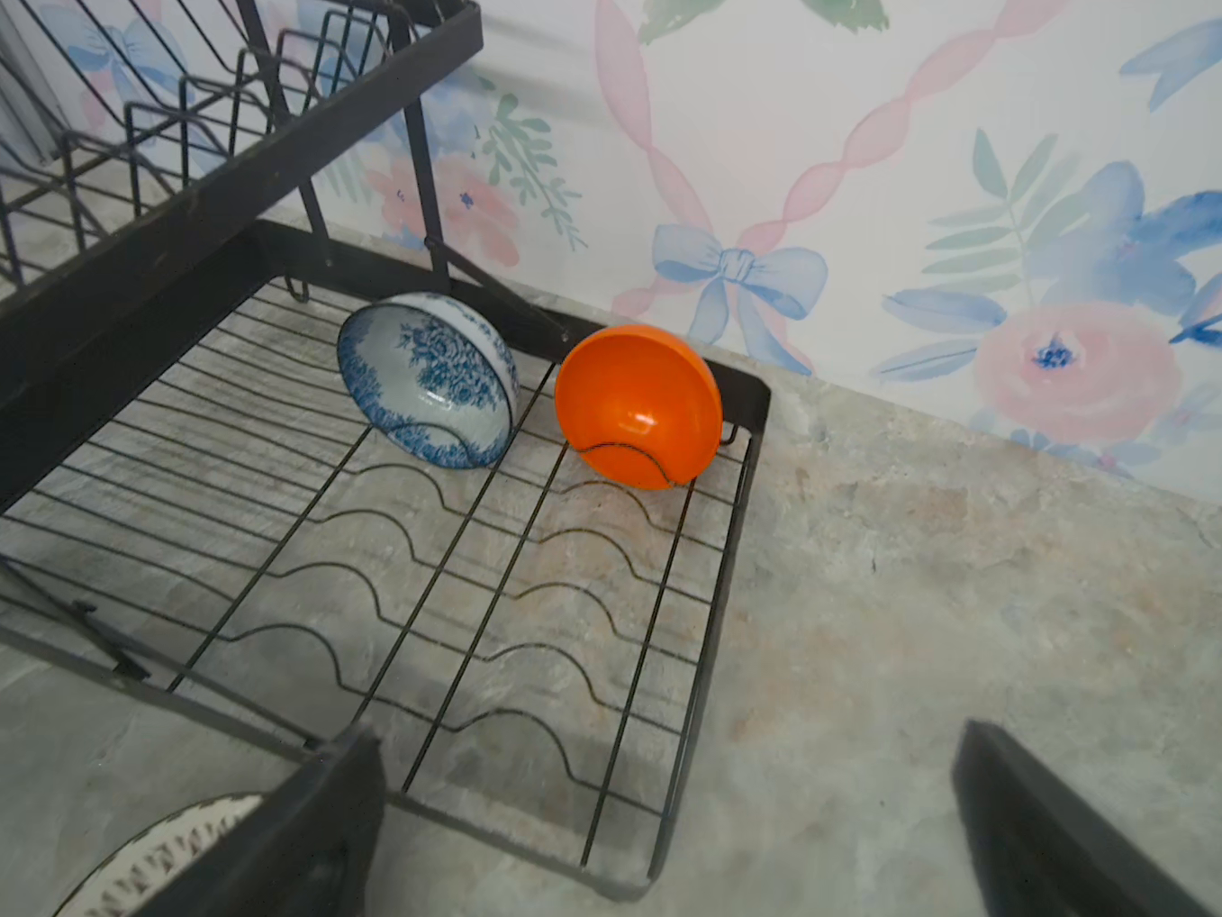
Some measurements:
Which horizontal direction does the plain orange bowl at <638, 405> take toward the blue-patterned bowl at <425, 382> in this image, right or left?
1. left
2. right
1. left
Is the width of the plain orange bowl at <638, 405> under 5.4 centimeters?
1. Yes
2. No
2. No
